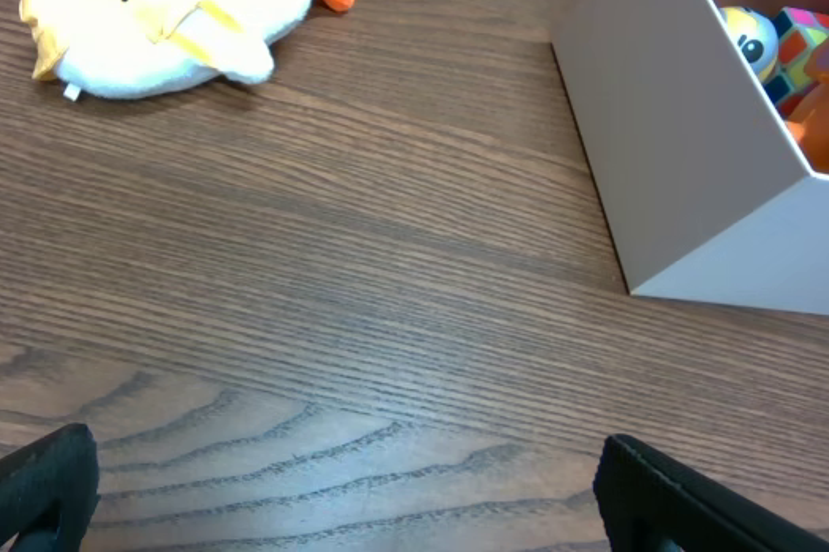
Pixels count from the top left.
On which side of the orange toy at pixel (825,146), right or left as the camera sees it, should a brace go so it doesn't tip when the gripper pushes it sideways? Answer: right
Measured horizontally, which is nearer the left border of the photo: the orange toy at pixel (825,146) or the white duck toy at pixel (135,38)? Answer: the white duck toy
